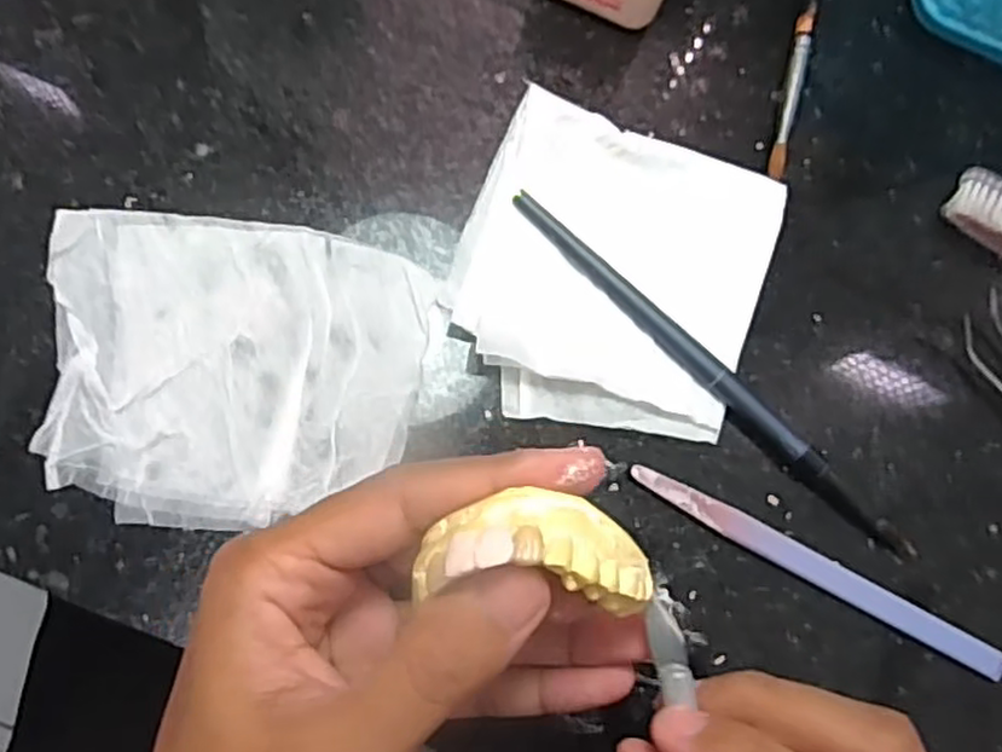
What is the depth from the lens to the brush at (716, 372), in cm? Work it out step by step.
Edge pixels: (519, 190), (896, 554)
Real size across the line of sight ≈ 16.5 cm
Apparent size = sqrt((896 - 519)^2 + (554 - 190)^2) = 524 px
Focal length ≈ 820 px
Depth = focal length * real size / apparent size = 820 * 16.5 / 524 = 25.8 cm
